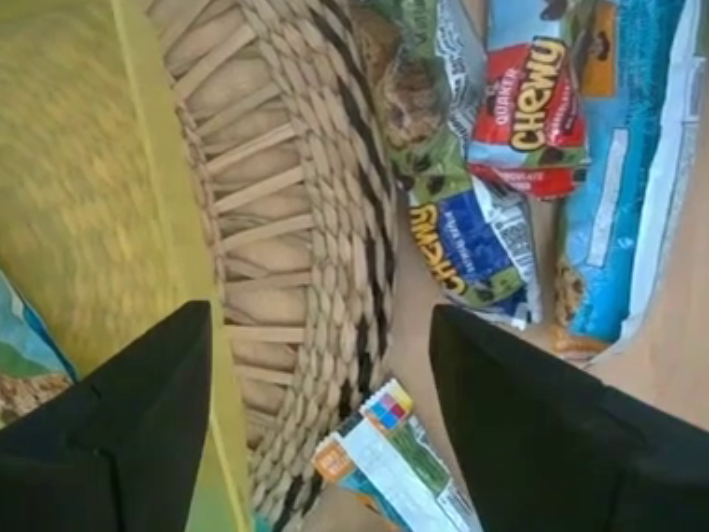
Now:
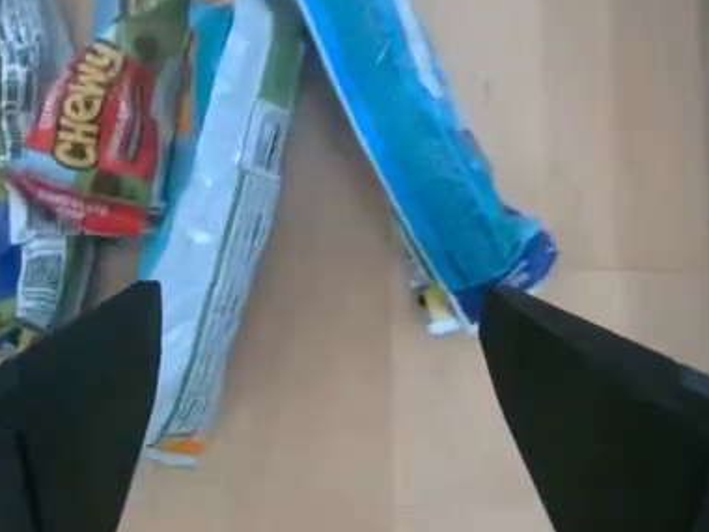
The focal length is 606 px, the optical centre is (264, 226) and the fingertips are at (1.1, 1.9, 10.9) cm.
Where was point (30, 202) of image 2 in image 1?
[488, 185]
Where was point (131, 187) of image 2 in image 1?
[571, 154]
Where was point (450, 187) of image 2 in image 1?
out of view
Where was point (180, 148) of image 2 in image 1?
[597, 109]
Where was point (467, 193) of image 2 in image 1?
out of view
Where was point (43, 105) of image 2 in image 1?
[495, 104]
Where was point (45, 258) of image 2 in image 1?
[515, 228]
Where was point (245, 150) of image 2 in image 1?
[685, 104]
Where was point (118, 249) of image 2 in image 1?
[550, 204]
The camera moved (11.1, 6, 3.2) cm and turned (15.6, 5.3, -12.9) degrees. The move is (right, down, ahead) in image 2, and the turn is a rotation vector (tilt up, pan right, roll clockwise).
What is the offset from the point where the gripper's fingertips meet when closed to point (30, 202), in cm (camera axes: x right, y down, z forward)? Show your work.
Match in image 1: (488, 185)
Lens distortion: small
Corrected for the turn = (488, 185) rotated by (-15.6, -5.3, 12.9) degrees = (417, 395)
Shift in x = 417 - 30 = 387 px
Pixels from centre = 417 - 264 = 153 px
Depth = (focal length · move right - pixels from centre · move ahead) / shift = (606 · 11.1 - 153 · 3.2) / 387 = (6726.6 - 489.6) / 387 = 6237 / 387 = 16.1 cm
Right of the camera = (x - centre x) · depth / focal length = (30 - 264) · 16.1 / 606 = -6.2 cm
Down from the camera = (y - centre y) · depth / focal length = (202 - 226) · 16.1 / 606 = -0.6 cm
From the fingertips = (right, down, depth) - fingertips = (-6.2, -0.6, 16.1) - (1.1, 1.9, 10.9) = (-7.3, -2.5, 5.2) cm
Would closing now pinch that exact spot? no
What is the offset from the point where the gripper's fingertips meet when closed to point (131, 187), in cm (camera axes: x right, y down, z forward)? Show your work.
Match in image 1: (571, 154)
Lens distortion: small
Corrected for the turn = (571, 154) rotated by (-15.6, -5.3, 12.9) degrees = (499, 381)
Shift in x = 499 - 131 = 368 px
Pixels from centre = 499 - 264 = 235 px
Depth = (focal length · move right - pixels from centre · move ahead) / shift = (606 · 11.1 - 235 · 3.2) / 368 = (6726.6 - 752) / 368 = 5974.6 / 368 = 16.2 cm
Right of the camera = (x - centre x) · depth / focal length = (131 - 264) · 16.2 / 606 = -3.6 cm
Down from the camera = (y - centre y) · depth / focal length = (187 - 226) · 16.2 / 606 = -1.0 cm
From the fingertips = (right, down, depth) - fingertips = (-3.6, -1.0, 16.2) - (1.1, 1.9, 10.9) = (-4.7, -2.9, 5.3) cm
Would closing now pinch that exact spot? no
